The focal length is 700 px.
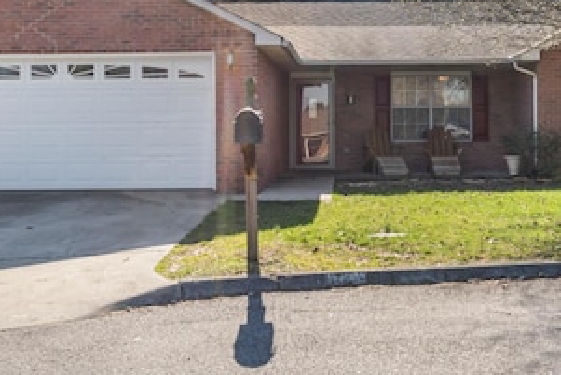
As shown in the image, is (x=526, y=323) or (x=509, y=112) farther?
(x=509, y=112)

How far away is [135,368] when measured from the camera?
4.43m

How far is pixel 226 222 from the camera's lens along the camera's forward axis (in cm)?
925

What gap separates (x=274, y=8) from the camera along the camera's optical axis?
62.1ft

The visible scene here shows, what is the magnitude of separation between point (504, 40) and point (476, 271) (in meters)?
9.59

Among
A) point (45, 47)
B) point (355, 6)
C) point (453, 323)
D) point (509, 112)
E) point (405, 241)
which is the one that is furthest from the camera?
point (355, 6)

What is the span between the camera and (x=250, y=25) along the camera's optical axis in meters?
11.6

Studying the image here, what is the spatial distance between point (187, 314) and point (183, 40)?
7233mm

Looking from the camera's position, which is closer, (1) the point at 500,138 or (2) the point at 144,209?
(2) the point at 144,209

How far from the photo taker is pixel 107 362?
457 centimetres

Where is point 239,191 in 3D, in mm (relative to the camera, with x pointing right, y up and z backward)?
(-659, -42, -11868)

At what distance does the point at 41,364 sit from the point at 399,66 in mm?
12014

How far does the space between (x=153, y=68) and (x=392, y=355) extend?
8.89m

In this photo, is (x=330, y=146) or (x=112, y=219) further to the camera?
(x=330, y=146)

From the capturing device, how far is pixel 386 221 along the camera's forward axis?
8.79m

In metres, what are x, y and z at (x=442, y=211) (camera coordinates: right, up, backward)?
(2.24, -0.33, -9.47)

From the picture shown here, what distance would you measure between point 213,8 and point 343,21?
22.9 ft

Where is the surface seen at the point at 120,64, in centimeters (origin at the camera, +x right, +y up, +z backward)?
(-273, 214, -1222)

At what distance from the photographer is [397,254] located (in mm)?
6780

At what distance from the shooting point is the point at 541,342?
14.4 feet

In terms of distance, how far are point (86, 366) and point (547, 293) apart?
11.3ft

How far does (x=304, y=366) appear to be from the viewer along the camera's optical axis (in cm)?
426

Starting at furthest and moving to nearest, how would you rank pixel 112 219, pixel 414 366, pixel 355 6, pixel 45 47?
1. pixel 355 6
2. pixel 45 47
3. pixel 112 219
4. pixel 414 366
